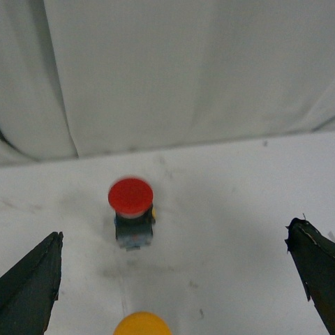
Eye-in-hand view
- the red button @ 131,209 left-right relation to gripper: Left
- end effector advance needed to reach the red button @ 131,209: 106 mm
